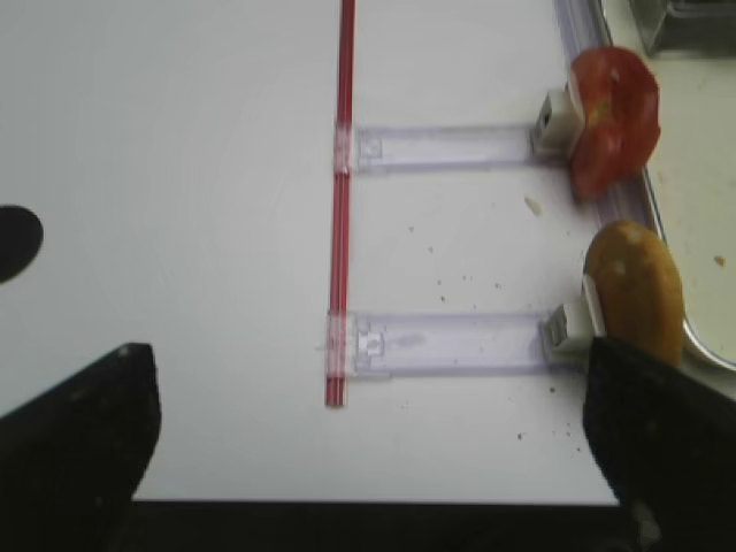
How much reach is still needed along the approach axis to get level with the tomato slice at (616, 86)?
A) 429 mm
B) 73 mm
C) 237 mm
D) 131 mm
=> C)
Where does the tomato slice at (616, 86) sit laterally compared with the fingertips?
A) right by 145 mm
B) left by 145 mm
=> A)
